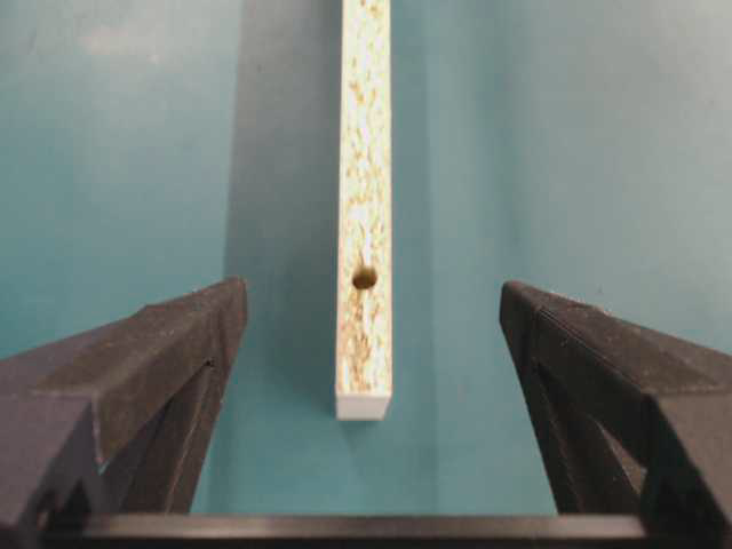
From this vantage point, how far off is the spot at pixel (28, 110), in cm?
27.6 cm, roughly.
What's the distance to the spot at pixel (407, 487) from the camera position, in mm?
It's roughly 235 mm from the lens.
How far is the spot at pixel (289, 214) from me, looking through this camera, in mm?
Approximately 264 mm.
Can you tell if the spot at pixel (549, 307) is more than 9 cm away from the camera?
Yep
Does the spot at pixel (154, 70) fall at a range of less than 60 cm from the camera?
Yep
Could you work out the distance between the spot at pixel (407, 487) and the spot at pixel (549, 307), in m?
Straight line: 0.126 m.
